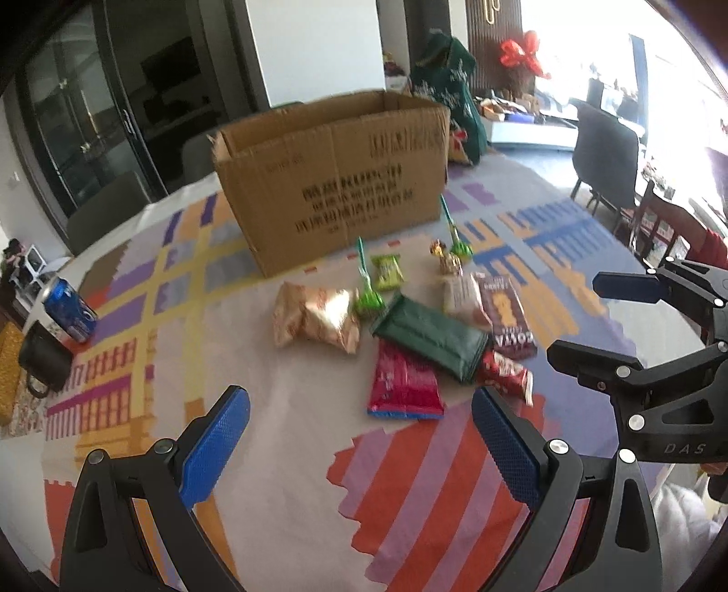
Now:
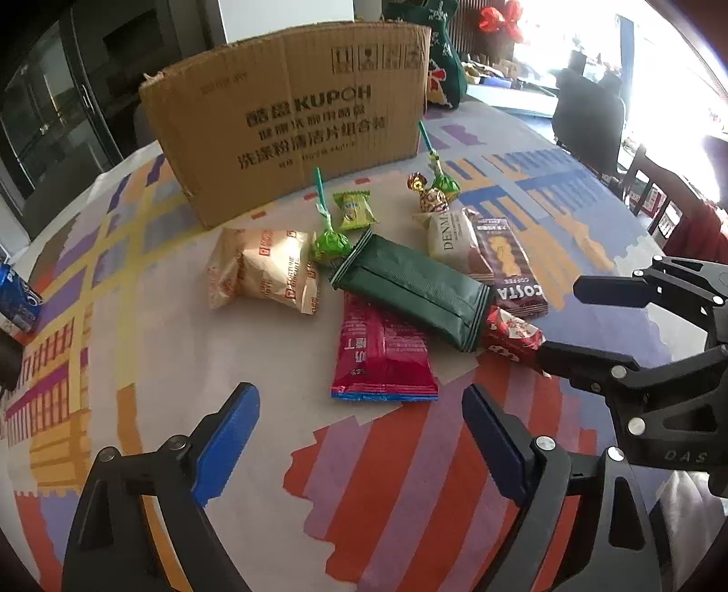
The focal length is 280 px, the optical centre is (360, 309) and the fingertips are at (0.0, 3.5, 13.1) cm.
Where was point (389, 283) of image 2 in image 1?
[412, 333]
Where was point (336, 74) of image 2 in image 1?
[373, 157]
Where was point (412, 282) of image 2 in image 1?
[428, 333]
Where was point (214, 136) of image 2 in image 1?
[277, 207]
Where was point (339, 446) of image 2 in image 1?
[370, 449]
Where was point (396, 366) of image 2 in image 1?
[414, 393]
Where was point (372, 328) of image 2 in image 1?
[398, 365]
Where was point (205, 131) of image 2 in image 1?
[270, 203]
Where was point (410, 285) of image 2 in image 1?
[427, 335]
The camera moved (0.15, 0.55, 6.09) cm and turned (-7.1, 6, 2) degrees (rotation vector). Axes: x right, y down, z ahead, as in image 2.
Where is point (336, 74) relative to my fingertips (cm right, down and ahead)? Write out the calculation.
Same point in image 1: (373, 157)
Lens distortion: too large to triangulate
Depth ≈ 15.2 cm
Right of the camera ≈ -1.8 cm
Down from the camera ≈ -17.4 cm
Offset = (right, down, depth) - fingertips = (-1.8, -17.4, 15.2) - (0.0, 3.5, 13.1) = (-1.8, -20.9, 2.1) cm
Between the fingers? no
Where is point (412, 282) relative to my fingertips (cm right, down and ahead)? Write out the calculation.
Same point in image 1: (428, 333)
Lens distortion: too large to triangulate
Depth ≈ 15.2 cm
Right of the camera = (x - centre x) · depth / focal length = (412 - 360) · 15.2 / 280 = 2.8 cm
Down from the camera = (y - centre y) · depth / focal length = (282 - 309) · 15.2 / 280 = -1.5 cm
Offset = (right, down, depth) - fingertips = (2.8, -1.5, 15.2) - (0.0, 3.5, 13.1) = (2.8, -5.0, 2.1) cm
Between the fingers? no
